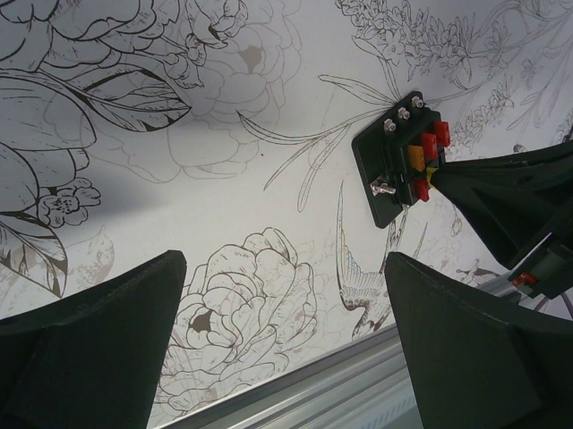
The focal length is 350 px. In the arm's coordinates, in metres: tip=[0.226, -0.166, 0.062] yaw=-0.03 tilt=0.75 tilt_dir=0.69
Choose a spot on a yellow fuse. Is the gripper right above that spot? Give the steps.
Yellow fuse: at (414, 151)
Where the gripper would land: (214, 213)
Offset right in the image ≈ 0.136 m
Offset up in the image ≈ 0.022 m
Image right, in the arm's axes = (cos(yaw), sin(yaw)) = (cos(-0.03), sin(-0.03)) = (1.000, -0.030)
Image up, in the arm's axes = (-sin(yaw), cos(yaw)) = (0.030, 1.000)
Move = offset right * image right + offset up * image up = 0.136 * (1.000, -0.030) + 0.022 * (0.030, 1.000) = (0.137, 0.018) m
New position = tip + move = (0.226, -0.166) + (0.137, 0.018) = (0.363, -0.148) m
Length of the move = sqrt(0.137^2 + 0.018^2) = 0.138 m
Lined up (within 0.02 m)? 0.138 >= 0.02, so no
